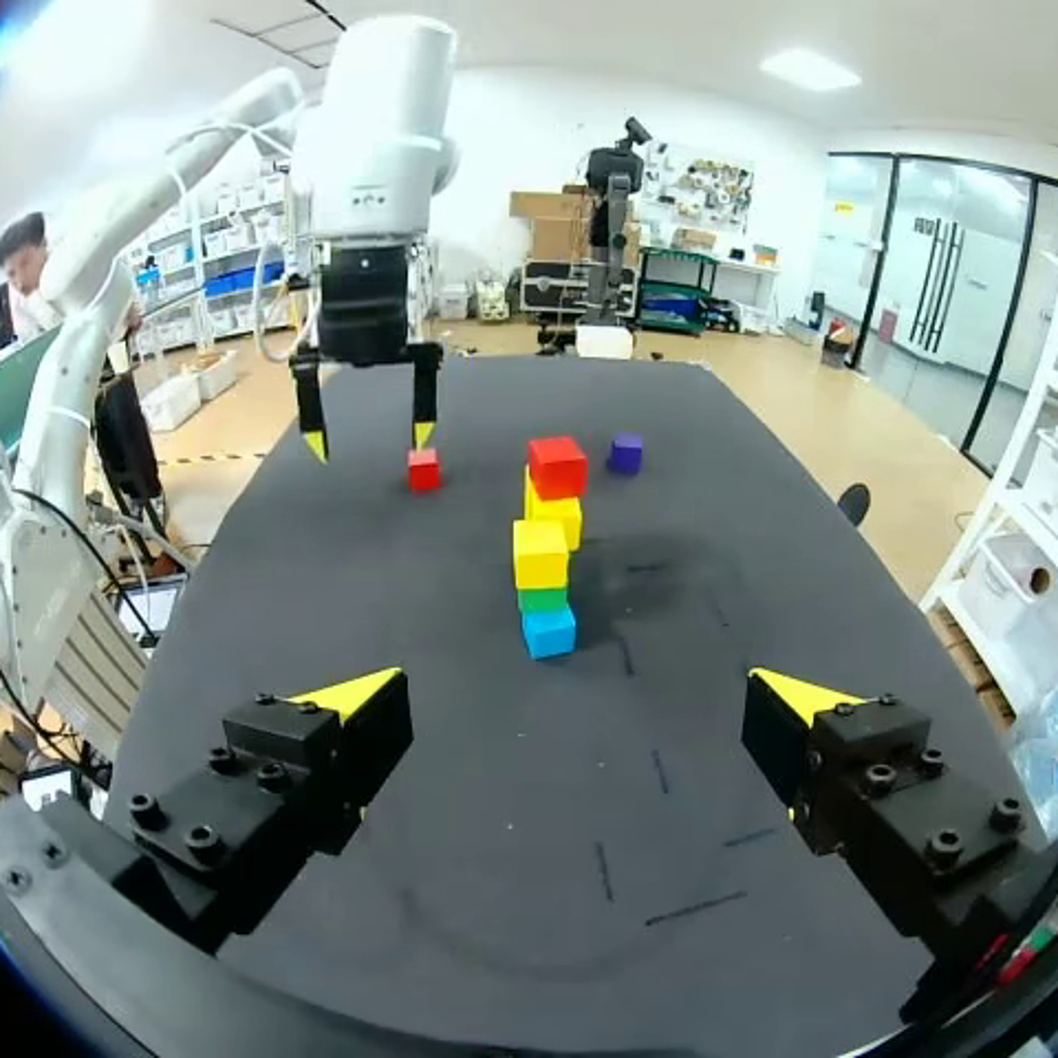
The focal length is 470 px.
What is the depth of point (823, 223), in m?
3.92
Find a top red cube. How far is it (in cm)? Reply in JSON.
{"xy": [558, 461], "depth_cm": 28.7}
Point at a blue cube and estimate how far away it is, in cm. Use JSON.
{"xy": [547, 629], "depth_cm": 29.2}
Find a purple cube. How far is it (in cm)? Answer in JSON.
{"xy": [627, 457], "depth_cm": 50.1}
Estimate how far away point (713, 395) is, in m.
0.73
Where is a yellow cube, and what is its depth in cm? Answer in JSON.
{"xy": [538, 541], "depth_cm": 27.0}
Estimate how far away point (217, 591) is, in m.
0.30
